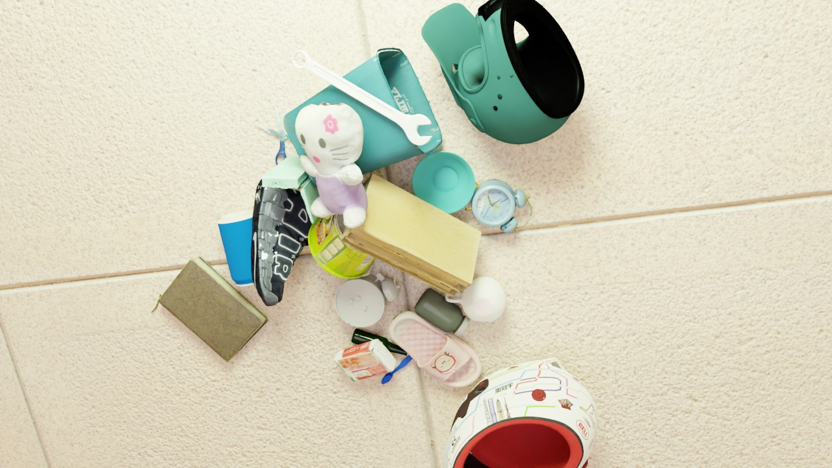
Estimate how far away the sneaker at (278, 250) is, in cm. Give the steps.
Edge pixels: (285, 189), (270, 305)
Actual size parallel to the image plane ~ 23.7 cm
Size in the image = sqrt((285 - 270)**2 + (305 - 189)**2) = 117 px
Focal length ~ 600 px
Depth = focal length * actual size / size in the image = 600 * 23.7 / 117 = 121.5 cm
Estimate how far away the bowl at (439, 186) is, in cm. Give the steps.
Edge pixels: (411, 182), (475, 182)
Actual size parallel to the image plane ~ 12.4 cm
Size in the image = 475 - 411 = 64 px
Depth = focal length * actual size / size in the image = 600 * 12.4 / 64 = 116.2 cm
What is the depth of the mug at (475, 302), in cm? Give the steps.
Edge pixels: (445, 299), (506, 299)
Actual size parallel to the image plane ~ 12.2 cm
Size in the image = 506 - 445 = 61 px
Depth = focal length * actual size / size in the image = 600 * 12.2 / 61 = 120.0 cm
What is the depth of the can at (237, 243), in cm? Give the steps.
Edge pixels: (237, 212), (238, 285)
Actual size parallel to the image plane ~ 15.3 cm
Size in the image = sqrt((238 - 237)**2 + (285 - 212)**2) = 73 px
Depth = focal length * actual size / size in the image = 600 * 15.3 / 73 = 125.8 cm
